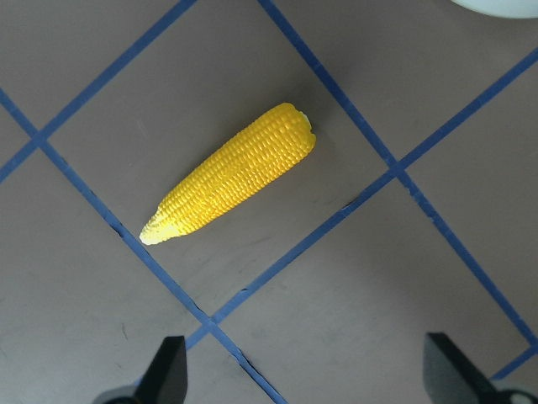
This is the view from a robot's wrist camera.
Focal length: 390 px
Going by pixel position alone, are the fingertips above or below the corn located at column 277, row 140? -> below
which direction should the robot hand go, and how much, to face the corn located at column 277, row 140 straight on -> left: 0.007 meters, then up: 0.092 meters
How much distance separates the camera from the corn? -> 0.321 meters
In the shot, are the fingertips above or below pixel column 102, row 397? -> above
